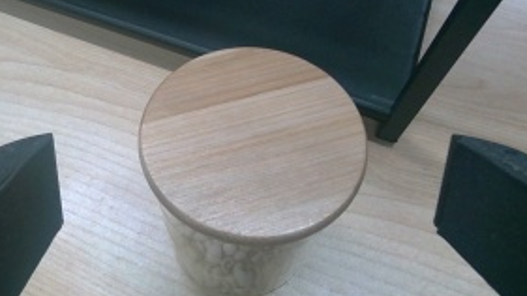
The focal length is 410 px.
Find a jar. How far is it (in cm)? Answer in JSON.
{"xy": [252, 169], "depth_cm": 11.0}
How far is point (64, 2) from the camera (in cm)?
24.9
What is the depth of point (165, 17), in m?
0.25
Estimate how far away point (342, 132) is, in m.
0.12
